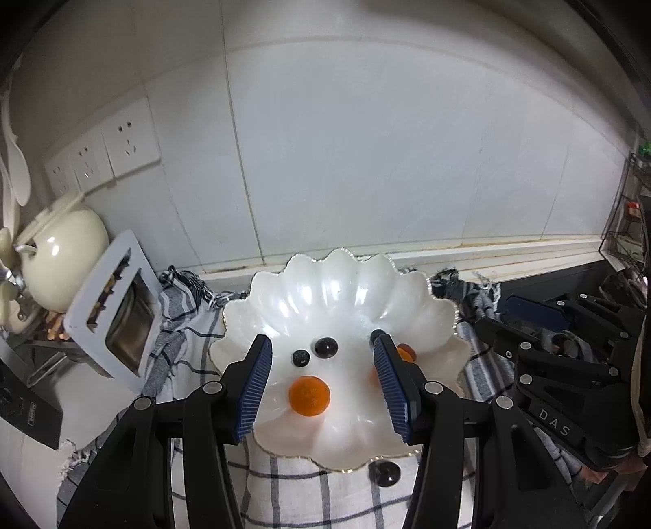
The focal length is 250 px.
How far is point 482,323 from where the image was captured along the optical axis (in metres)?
0.14

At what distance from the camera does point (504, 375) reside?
0.23m

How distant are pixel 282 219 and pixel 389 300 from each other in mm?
189

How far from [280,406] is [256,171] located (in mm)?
280

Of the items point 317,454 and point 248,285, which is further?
point 248,285

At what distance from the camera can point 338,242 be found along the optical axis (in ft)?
1.23

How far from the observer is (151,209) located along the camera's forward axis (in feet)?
0.97

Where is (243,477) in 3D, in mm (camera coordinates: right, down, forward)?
(-85, 216, 194)

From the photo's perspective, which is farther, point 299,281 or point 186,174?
point 299,281

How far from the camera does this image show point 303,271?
0.35 m

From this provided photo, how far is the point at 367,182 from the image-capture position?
0.31 metres

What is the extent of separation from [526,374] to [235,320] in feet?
0.95

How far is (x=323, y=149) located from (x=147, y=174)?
9.47 inches

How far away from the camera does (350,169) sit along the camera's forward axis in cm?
29.9

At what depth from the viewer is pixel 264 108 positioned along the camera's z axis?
235 mm

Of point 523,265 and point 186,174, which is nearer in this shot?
point 186,174

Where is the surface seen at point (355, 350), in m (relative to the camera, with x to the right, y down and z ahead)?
(0.043, 0.095, 0.308)
